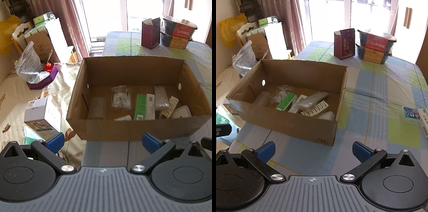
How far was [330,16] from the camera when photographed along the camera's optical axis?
146.0 cm

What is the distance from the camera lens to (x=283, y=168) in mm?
291

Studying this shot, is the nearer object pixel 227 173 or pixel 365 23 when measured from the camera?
pixel 227 173

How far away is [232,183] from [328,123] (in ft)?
0.70

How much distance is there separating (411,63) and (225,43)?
1871 mm

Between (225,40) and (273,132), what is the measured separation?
1.45 m

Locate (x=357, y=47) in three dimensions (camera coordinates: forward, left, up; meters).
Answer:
(0.597, -0.200, 0.323)

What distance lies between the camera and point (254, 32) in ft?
3.08

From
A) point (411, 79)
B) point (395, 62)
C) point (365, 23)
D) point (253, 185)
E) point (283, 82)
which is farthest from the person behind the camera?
point (365, 23)

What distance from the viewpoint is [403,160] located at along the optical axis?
0.239ft

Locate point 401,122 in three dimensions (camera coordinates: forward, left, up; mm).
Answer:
(378, -296, -55)

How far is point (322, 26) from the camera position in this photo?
5.401 ft

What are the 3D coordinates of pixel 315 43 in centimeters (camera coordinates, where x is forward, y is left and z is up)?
(77.1, 4.1, 43.7)

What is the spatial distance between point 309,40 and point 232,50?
47.48 inches

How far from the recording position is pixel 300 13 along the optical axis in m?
1.30

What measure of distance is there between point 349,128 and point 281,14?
1.91 metres

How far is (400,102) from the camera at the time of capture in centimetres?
43.8

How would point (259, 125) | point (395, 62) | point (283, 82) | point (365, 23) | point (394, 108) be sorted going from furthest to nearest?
1. point (365, 23)
2. point (395, 62)
3. point (283, 82)
4. point (394, 108)
5. point (259, 125)

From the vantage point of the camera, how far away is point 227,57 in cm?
118.5

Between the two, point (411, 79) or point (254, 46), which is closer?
point (411, 79)

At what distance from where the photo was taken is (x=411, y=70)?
0.59m

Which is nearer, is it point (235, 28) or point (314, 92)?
point (314, 92)

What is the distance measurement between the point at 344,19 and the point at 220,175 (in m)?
1.94
